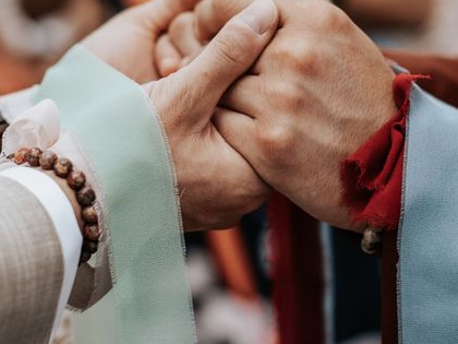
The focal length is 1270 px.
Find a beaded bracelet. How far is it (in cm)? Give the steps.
Position in the image: (74, 185)
Edges: (36, 147), (99, 237)
Size in the image = sqrt((99 - 36)^2 + (237 - 147)^2) = 110 px
True size: about 4.9 cm
Distance = focal length * true size / size in the image = 1270 * 4.9 / 110 = 56.6 cm
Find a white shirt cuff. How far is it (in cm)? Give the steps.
Position in the image: (59, 223)
Edges: (37, 170), (57, 328)
Size in the image = sqrt((57 - 37)^2 + (328 - 170)^2) = 159 px
True size: about 7.0 cm
Distance = focal length * true size / size in the image = 1270 * 7.0 / 159 = 55.9 cm
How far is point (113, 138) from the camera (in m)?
0.586
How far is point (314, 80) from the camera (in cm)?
62.5
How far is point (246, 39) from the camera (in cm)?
62.2
